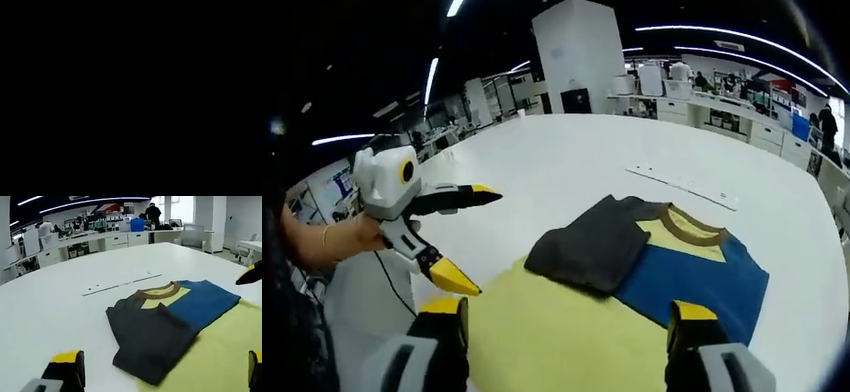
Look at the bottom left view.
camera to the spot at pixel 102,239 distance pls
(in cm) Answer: Estimated at 232.1cm.
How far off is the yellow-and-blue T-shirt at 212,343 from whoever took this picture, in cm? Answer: Roughly 21.1cm.
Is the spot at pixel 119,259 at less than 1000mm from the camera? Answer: Yes
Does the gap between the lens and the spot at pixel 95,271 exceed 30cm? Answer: Yes
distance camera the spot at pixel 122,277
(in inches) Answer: Around 20.6in.
